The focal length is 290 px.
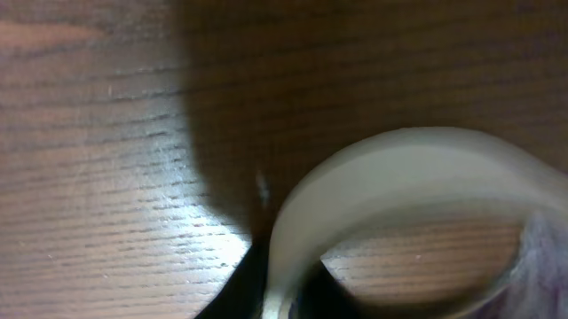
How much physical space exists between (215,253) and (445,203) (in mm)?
74

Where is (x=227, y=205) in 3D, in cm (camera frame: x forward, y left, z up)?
(8.7, 1.6, -1.4)

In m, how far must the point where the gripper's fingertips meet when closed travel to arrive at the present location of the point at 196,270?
0.03

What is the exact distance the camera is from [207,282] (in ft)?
0.33

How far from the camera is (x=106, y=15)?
6.4 centimetres

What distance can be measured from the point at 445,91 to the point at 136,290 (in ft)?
0.39

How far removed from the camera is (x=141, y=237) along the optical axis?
0.302ft

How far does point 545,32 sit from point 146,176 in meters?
0.11

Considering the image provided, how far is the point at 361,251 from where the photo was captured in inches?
3.76

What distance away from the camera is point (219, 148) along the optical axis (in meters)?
0.08

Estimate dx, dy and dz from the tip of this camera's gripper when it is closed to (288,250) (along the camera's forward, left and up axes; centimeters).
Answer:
(-0.8, -0.2, 0.7)

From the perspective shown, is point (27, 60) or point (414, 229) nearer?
point (27, 60)

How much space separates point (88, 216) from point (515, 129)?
0.412 feet

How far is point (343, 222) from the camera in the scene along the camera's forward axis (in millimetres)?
87

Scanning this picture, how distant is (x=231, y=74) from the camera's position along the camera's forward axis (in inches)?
2.75

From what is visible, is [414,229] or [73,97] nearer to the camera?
[73,97]

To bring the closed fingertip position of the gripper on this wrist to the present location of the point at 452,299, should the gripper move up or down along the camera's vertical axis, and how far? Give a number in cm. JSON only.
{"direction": "down", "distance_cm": 1.9}

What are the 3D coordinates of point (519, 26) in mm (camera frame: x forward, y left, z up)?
(65, -54, 30)

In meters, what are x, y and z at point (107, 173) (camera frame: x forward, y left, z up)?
(0.082, 0.050, -0.004)

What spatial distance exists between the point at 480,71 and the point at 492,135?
0.02 meters

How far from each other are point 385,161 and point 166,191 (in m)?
0.06

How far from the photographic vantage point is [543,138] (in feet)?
0.25

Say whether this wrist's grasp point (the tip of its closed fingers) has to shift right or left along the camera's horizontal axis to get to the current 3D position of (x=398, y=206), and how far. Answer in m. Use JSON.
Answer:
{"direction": "right", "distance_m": 0.035}

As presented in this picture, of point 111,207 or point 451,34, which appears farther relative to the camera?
point 111,207

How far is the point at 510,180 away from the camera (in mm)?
83
